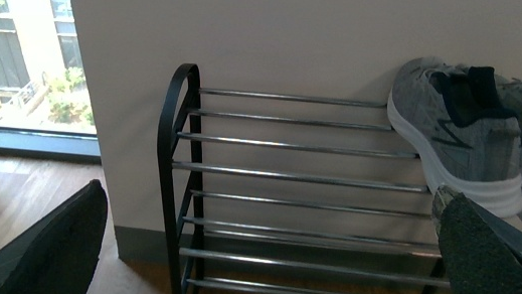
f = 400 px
Q1. Left of the end effector or right of it, where's the grey sneaker seen at (446, 109)?
A1. right

Q2. How far must you still advance to be level with the grey sneaker seen at (446, 109)? Roughly is fine.
A2. 24 centimetres

